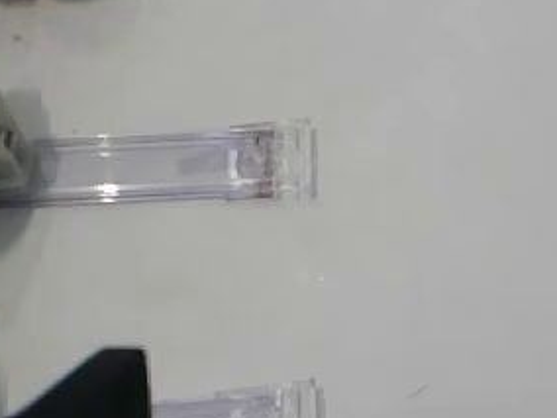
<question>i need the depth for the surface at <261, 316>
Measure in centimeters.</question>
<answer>33.7 cm</answer>
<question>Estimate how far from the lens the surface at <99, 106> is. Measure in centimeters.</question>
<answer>40.4 cm</answer>
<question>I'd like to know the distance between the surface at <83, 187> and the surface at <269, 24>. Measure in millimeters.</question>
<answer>118 mm</answer>
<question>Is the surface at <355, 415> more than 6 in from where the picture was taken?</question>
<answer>Yes</answer>
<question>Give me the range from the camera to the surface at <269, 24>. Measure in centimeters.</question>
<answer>43.4 cm</answer>
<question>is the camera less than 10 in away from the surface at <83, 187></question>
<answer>No</answer>
